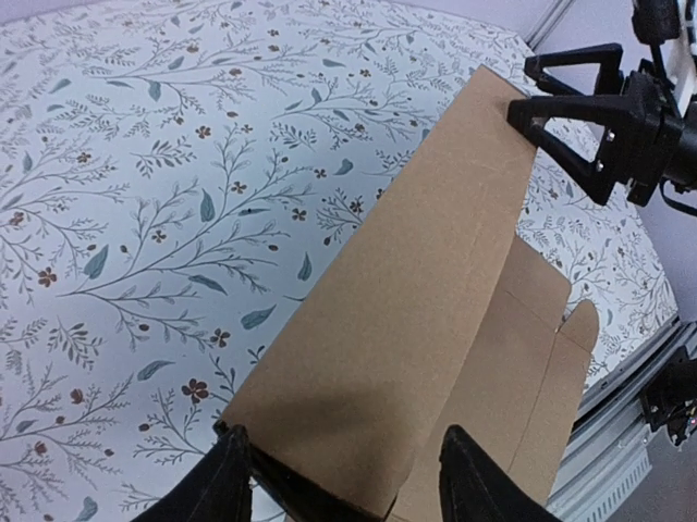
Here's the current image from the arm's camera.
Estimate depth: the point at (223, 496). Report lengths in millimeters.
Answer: 70 mm
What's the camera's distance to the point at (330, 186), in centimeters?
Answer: 36.3 cm
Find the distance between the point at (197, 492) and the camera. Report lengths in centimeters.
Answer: 6.1 cm
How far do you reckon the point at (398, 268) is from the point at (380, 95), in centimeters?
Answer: 37.8 cm
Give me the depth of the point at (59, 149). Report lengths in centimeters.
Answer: 29.3 cm
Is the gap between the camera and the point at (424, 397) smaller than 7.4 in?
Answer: Yes
